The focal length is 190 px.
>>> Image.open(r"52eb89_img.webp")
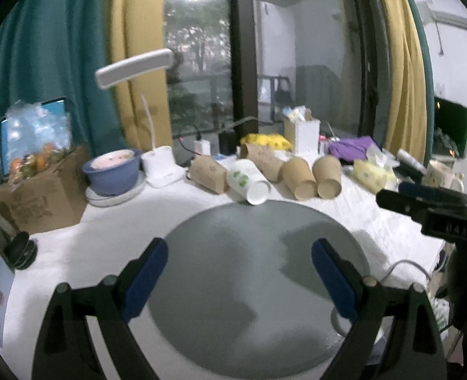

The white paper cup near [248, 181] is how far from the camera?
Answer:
Roughly 353 millimeters.
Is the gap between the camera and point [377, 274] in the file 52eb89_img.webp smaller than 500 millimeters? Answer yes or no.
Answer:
Yes.
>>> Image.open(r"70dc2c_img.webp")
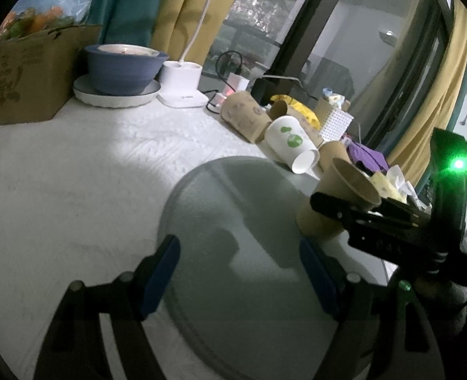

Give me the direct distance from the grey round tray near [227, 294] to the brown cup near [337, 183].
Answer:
Roughly 130 millimeters.
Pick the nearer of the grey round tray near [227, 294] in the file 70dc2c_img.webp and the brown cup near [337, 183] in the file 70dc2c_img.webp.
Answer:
The grey round tray.
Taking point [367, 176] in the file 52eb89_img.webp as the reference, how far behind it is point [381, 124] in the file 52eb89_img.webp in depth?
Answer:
Roughly 542 millimeters.
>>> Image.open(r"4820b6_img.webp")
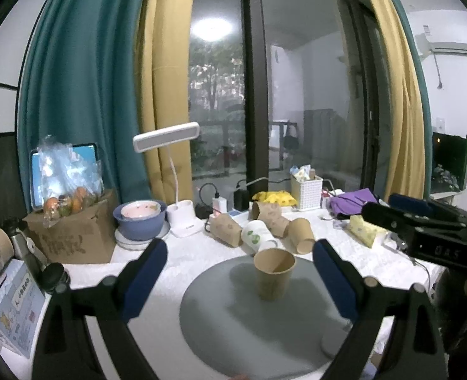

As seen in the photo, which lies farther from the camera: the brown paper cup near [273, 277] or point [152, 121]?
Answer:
Point [152, 121].
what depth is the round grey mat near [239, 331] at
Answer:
Roughly 245 millimeters.
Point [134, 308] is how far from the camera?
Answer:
Roughly 68 millimeters.
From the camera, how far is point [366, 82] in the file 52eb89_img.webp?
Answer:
Roughly 806 millimeters.
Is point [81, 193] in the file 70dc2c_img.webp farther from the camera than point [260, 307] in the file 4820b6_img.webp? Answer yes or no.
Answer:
No.
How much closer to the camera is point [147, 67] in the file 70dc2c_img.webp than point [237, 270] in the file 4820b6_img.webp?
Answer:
162 millimeters.
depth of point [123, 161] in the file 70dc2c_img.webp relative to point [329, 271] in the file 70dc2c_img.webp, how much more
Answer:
Roughly 106 millimeters.
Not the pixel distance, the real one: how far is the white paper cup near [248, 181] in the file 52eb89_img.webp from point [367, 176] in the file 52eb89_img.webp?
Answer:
Roughly 294 millimeters.
